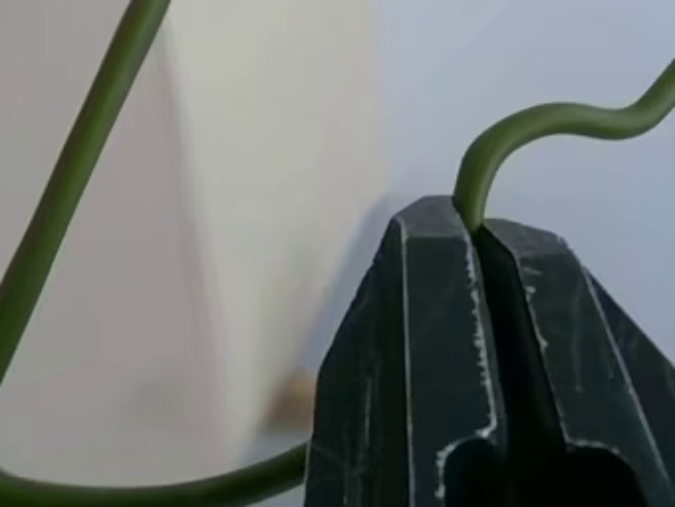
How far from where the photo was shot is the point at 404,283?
73mm

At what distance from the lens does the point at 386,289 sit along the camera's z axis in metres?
0.07

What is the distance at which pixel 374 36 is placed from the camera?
0.67 m

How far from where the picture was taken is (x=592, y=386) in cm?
6.3

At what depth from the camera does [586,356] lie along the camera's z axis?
65 mm

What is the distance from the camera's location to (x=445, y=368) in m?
0.06

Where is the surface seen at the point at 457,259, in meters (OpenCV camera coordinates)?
(0.012, 0.001, 0.076)

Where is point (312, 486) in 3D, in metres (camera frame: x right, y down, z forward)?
(-0.002, 0.018, 0.062)

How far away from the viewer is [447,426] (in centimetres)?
6.0

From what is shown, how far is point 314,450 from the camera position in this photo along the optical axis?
2.52 inches

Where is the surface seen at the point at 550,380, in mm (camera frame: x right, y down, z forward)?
(17, 10, 63)

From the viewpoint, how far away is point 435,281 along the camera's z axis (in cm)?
7.3
